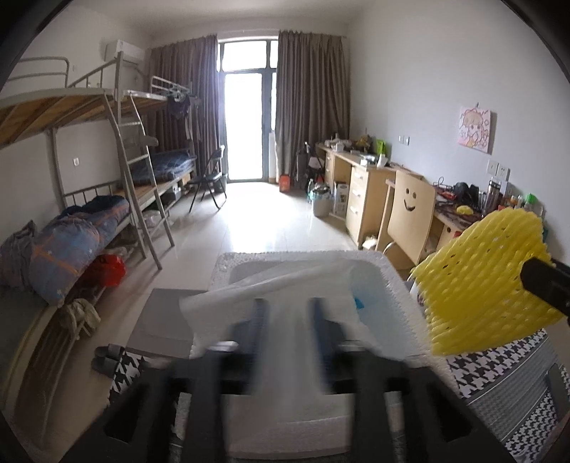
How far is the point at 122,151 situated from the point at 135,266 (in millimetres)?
968

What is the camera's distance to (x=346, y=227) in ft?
7.500

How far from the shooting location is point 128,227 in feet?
5.643

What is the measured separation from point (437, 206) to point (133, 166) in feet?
11.599

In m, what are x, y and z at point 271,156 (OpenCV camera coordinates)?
(-0.250, -1.524, 3.410)

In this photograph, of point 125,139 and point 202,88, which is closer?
point 125,139

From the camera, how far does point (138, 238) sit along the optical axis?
63.12 inches

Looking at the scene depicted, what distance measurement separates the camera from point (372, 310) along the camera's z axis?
0.212 meters

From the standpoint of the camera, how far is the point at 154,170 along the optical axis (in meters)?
2.415

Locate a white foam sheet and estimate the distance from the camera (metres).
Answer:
(281,299), 0.120 metres

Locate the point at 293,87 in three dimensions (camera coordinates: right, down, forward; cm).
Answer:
(10.7, -248.0, 272.4)

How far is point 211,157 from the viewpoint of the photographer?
2.407 m

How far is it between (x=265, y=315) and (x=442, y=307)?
0.330ft

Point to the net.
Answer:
(485,281)

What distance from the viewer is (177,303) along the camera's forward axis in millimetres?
358

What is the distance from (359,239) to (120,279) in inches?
78.99

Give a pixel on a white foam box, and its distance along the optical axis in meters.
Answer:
(392,278), 0.187 meters

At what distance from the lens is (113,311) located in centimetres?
112.8

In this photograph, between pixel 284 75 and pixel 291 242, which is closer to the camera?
pixel 291 242

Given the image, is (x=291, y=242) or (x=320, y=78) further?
(x=320, y=78)
